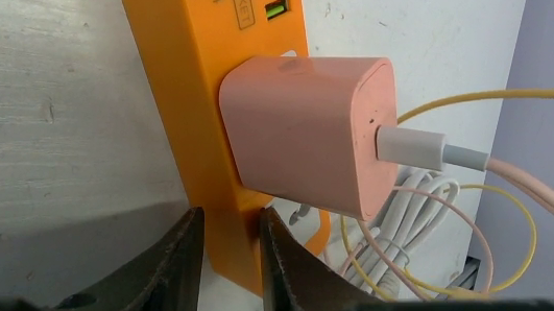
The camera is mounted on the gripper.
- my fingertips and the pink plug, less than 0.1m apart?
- Yep.
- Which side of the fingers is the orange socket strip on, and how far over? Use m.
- About 0.015m to the left.
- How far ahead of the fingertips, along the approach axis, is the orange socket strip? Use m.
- 0.019m.
